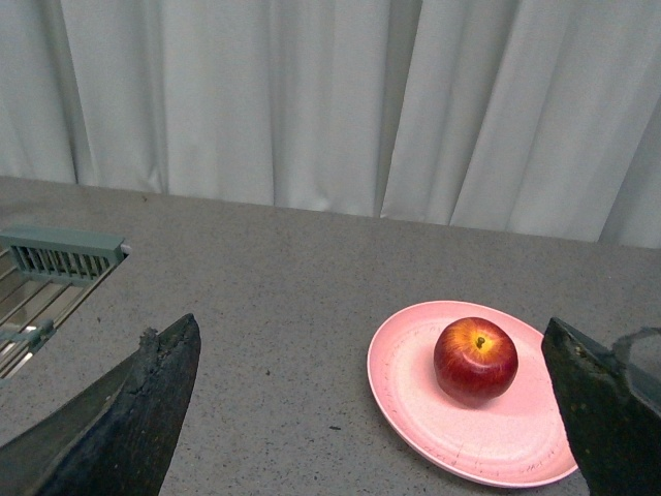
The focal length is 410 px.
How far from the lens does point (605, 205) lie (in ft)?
2.31

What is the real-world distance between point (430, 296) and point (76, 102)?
707 mm

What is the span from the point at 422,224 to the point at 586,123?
0.29 metres

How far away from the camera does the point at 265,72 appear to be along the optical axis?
658 millimetres

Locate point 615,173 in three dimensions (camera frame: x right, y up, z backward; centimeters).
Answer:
(46.8, 13.4, -67.1)

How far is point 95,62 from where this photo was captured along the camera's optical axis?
2.220ft

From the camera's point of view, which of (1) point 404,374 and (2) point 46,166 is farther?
(2) point 46,166

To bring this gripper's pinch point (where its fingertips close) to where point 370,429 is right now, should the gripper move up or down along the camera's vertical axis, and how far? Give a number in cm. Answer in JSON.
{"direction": "down", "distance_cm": 15.0}

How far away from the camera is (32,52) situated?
0.68 metres

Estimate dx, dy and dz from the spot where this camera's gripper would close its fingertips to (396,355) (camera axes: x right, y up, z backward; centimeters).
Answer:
(6.4, -9.6, -36.1)

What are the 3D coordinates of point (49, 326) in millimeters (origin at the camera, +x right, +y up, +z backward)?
(-355, -90, -516)

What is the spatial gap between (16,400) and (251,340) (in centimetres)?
23.7

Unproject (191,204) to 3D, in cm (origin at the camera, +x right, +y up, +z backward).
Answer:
(-25.9, 9.4, -76.9)

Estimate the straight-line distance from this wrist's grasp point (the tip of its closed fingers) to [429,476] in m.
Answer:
0.32

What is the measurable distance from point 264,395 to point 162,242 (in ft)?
1.15

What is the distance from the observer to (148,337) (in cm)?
9.9

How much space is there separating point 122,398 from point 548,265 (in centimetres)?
71.4

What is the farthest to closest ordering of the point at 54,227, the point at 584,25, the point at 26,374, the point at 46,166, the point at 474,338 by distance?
the point at 46,166, the point at 54,227, the point at 584,25, the point at 26,374, the point at 474,338

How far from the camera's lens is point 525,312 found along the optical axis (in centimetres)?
55.9

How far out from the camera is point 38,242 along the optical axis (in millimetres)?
634

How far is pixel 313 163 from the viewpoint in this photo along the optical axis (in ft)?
2.40

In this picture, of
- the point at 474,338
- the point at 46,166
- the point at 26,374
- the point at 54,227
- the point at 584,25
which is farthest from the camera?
the point at 46,166

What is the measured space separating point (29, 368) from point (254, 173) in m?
0.46

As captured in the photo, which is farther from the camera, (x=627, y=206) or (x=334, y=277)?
(x=627, y=206)

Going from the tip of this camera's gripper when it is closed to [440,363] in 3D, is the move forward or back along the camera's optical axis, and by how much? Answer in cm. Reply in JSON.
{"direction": "forward", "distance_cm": 30.2}

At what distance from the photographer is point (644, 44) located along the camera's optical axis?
0.57m

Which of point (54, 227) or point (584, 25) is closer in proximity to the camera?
point (584, 25)
